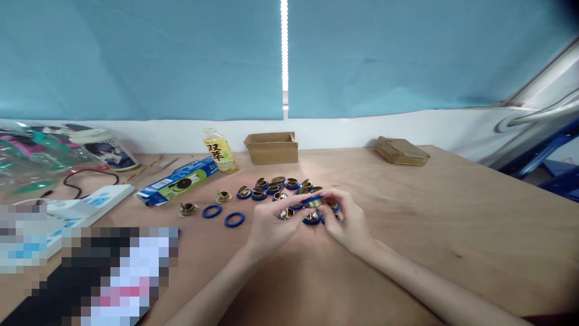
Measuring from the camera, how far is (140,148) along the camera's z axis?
1.934 ft

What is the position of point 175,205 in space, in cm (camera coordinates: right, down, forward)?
(-32.3, 15.5, 38.0)

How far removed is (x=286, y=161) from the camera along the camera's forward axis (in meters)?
0.543

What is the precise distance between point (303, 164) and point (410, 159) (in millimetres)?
375

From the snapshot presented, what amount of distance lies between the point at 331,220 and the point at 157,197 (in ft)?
1.452

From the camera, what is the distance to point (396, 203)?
366 mm

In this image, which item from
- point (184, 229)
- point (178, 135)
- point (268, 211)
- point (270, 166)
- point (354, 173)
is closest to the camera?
point (268, 211)

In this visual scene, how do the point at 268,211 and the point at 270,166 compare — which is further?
the point at 270,166

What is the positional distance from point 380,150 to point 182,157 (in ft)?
2.778

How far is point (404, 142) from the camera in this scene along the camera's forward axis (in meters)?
0.578

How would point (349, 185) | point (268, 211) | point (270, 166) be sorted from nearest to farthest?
point (268, 211) → point (349, 185) → point (270, 166)

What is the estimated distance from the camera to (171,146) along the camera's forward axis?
2.077ft

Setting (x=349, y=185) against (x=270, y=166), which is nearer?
(x=349, y=185)

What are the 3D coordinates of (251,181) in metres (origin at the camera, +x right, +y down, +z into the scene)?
(-0.148, 0.088, 0.472)

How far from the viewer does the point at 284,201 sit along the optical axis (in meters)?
0.218

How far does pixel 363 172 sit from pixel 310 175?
0.183 m

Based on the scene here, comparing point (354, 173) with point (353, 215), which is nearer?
point (353, 215)

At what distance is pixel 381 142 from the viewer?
1.891 feet

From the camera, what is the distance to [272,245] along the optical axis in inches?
7.60

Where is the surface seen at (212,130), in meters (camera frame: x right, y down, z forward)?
(-0.239, -0.115, 0.407)

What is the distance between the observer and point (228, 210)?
354 mm

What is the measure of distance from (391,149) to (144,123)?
0.942m

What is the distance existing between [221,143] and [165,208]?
0.265m
